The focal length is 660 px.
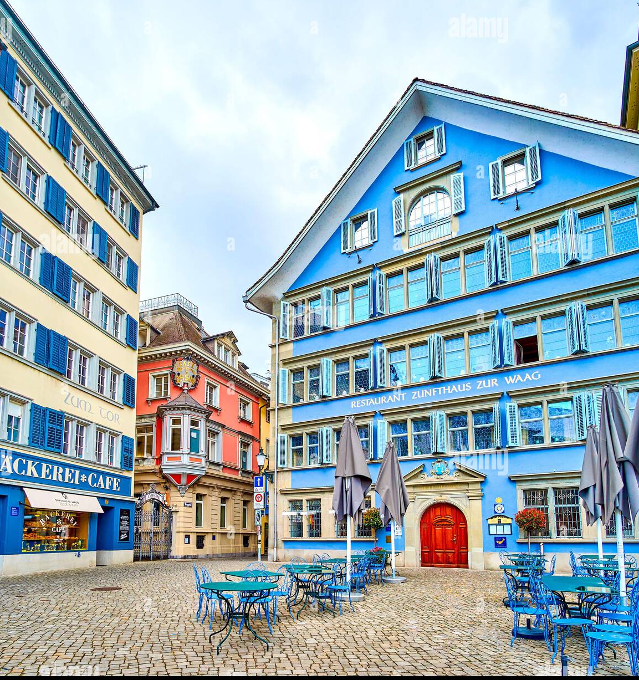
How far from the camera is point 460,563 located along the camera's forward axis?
24.2m

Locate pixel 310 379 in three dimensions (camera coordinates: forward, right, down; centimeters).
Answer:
(3091, -42, 188)

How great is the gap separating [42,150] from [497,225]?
1707 centimetres

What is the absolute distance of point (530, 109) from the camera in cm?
2501

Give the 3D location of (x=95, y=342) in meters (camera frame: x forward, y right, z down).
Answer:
(26.51, -9.06, 0.09)

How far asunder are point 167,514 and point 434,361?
1636 centimetres

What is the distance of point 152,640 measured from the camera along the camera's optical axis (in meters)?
8.81

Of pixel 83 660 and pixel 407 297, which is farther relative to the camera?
pixel 407 297

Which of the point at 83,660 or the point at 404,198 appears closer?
the point at 83,660

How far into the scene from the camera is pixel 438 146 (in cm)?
2860

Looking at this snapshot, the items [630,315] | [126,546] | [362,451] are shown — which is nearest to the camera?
[362,451]

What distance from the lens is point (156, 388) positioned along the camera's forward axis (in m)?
37.0

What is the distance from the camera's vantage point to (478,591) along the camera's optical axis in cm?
1580

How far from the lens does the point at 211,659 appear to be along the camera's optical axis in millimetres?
7724

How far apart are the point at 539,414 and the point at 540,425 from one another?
39 cm

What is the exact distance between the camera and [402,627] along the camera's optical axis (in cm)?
1020

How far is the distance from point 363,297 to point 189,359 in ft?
38.3

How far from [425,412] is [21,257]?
1580 centimetres

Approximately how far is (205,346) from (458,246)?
59.7ft

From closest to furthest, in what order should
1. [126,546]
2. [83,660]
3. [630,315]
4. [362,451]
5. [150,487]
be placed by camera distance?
[83,660] → [362,451] → [630,315] → [126,546] → [150,487]

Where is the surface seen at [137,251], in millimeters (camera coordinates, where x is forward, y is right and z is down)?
(31515, -8731, -4232)

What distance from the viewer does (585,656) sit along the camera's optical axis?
818 cm

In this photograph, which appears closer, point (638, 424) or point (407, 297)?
point (638, 424)
